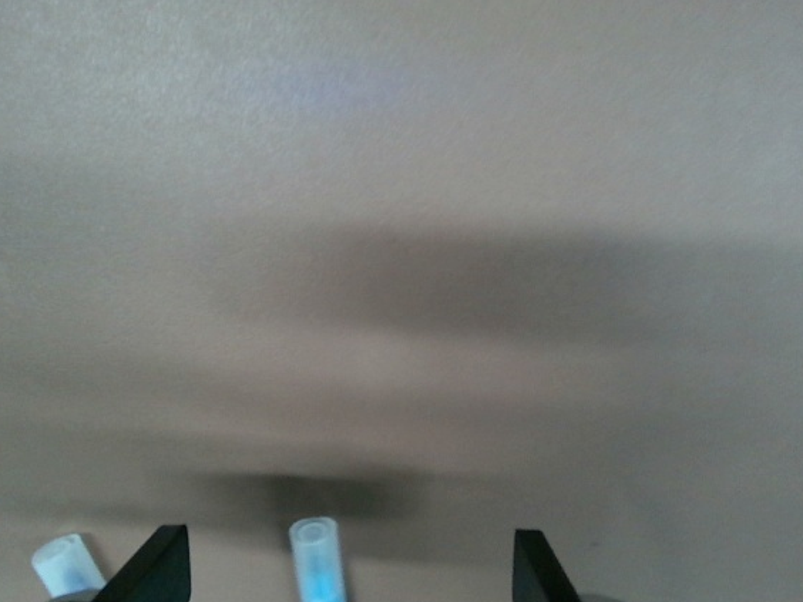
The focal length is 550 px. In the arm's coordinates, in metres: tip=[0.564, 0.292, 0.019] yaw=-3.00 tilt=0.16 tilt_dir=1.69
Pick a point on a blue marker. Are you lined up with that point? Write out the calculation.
Blue marker: at (315, 537)
Spot straight below the gripper: (360, 499)
Offset right in the picture: about -0.015 m
Offset up in the picture: about -0.012 m
Picture right, in the arm's axes = (cos(yaw), sin(yaw)) = (cos(-3.00), sin(-3.00)) = (-0.990, -0.141)
Picture up, in the arm's axes = (-sin(yaw), cos(yaw)) = (0.141, -0.990)
Move = offset right * picture right + offset up * picture up = -0.015 * (-0.990, -0.141) + (-0.012) * (0.141, -0.990) = (0.013, 0.014) m
Target = tip + move = (0.564, 0.292) + (0.013, 0.014) = (0.577, 0.306) m
Length of the move = sqrt(0.013^2 + 0.014^2) = 0.019 m
Lined up (within 0.02 m)? 0.019 < 0.02, so yes
